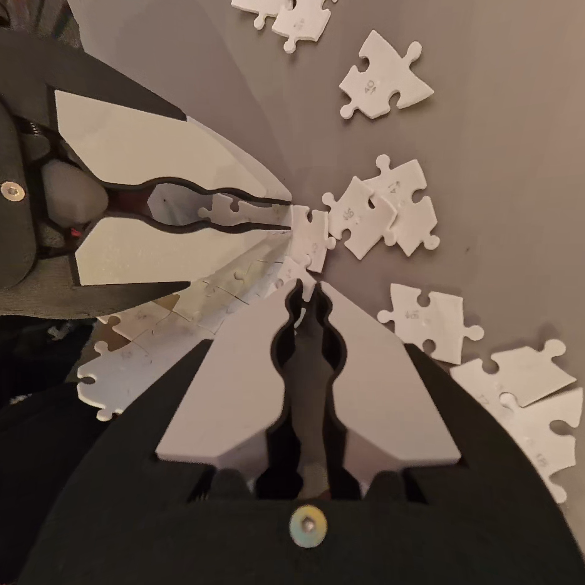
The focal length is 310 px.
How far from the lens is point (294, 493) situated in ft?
0.55

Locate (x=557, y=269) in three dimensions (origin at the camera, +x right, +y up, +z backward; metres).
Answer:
(0.088, 0.007, -0.099)

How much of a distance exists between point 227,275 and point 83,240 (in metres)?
0.07

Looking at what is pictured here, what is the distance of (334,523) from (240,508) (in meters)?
0.01

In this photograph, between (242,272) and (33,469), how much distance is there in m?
0.22

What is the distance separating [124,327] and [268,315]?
10.3 centimetres

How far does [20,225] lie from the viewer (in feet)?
0.36

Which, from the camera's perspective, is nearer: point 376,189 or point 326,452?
point 326,452

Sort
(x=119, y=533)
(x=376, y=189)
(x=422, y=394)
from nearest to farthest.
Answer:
(x=119, y=533) < (x=422, y=394) < (x=376, y=189)

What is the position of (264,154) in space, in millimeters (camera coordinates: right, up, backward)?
(-15, 75, -177)

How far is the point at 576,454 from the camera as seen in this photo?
9.6 centimetres

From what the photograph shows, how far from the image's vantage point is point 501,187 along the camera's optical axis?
0.11 metres

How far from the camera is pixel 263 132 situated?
0.580 ft

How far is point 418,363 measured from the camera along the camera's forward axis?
0.09m

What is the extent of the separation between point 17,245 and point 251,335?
0.09m

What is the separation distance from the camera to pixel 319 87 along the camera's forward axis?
15.4 centimetres

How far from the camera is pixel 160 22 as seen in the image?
0.751ft

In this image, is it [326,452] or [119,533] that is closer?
[119,533]

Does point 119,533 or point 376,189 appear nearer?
point 119,533

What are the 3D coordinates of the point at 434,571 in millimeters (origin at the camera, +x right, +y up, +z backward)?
(21, -41, -41)

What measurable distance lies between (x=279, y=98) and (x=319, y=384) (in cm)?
15.1

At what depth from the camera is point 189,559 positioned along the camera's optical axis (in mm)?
44

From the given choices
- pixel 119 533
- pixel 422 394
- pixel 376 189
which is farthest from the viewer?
pixel 376 189
